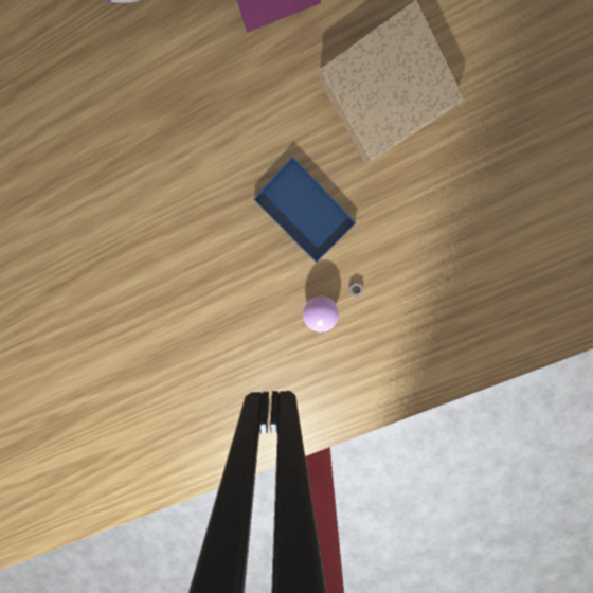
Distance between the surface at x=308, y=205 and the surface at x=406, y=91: 0.121 m
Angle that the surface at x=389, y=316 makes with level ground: 0 deg
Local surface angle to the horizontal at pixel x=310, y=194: 0 deg
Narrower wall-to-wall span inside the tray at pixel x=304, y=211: 0.050 m
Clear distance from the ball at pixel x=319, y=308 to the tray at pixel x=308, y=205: 0.032 m
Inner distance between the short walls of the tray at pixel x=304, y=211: 0.081 m
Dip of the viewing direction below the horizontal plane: 78 deg
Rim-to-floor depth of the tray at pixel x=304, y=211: 0.009 m
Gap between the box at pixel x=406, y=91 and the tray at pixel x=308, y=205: 0.043 m
